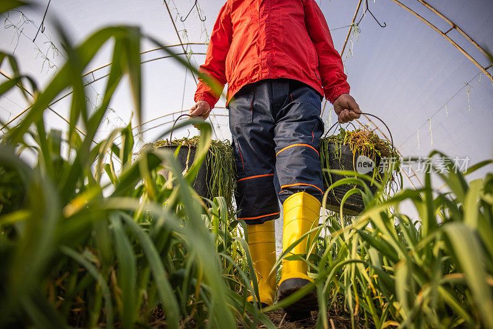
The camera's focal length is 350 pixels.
Query: The black plastic bucket @ 352,164 — how wide is it in reality? Give it in cm. A rough figure will do. Format: JSON
Result: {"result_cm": 31}
Query: The navy blue work trousers @ 275,145 — how wide is it in reality? Give it in cm. A rough figure will do. Format: JSON
Result: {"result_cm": 36}
Query: I need to know which is nearer the camera, the black plastic bucket @ 352,164 or the yellow rubber boot @ 298,270. Format: JSON
Result: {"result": "yellow rubber boot"}
Query: From end to end, how long is the yellow rubber boot @ 298,270? Give it in cm. A rough figure will do. Format: JSON
Result: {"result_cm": 42}
